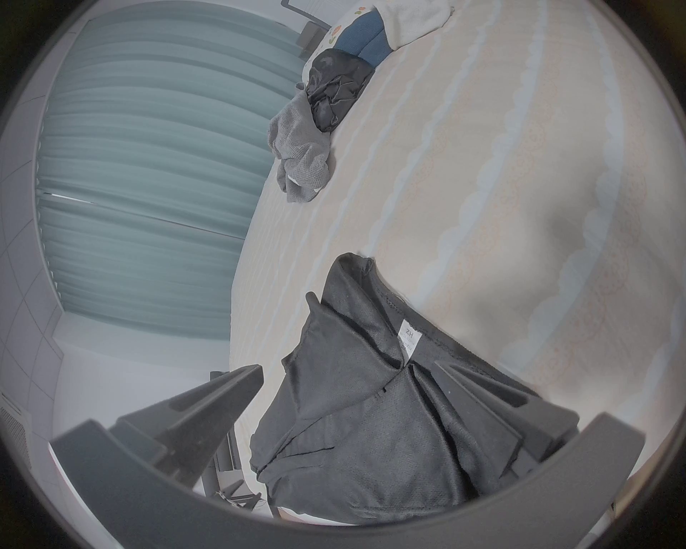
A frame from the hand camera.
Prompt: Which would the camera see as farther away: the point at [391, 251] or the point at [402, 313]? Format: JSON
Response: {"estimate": "point at [391, 251]"}

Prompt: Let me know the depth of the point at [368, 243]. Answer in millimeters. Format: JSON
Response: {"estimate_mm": 189}

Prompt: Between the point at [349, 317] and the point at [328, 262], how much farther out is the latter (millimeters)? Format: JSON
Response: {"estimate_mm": 65}

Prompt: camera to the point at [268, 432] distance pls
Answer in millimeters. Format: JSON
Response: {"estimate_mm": 305}

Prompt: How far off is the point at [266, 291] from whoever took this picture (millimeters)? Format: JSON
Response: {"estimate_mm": 471}

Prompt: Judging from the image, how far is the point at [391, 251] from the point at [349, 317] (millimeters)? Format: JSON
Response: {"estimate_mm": 75}

